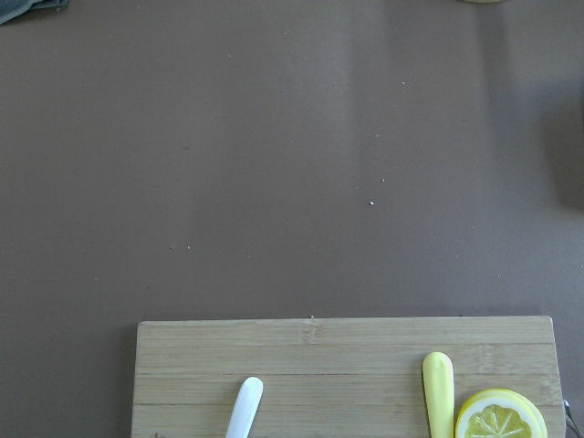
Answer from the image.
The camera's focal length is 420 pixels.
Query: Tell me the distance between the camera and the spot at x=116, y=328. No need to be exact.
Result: About 367 millimeters.
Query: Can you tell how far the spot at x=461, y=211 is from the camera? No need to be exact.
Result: Close to 364 millimeters.
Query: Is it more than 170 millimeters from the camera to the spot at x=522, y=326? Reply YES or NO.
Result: YES
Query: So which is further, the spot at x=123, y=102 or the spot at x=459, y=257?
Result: Probably the spot at x=123, y=102.
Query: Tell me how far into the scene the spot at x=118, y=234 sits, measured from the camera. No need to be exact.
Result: Maybe 386 millimeters.
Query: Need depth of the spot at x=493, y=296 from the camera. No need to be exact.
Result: That's 346 millimeters.
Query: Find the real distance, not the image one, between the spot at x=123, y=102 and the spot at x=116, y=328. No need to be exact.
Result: I get 215 millimeters.
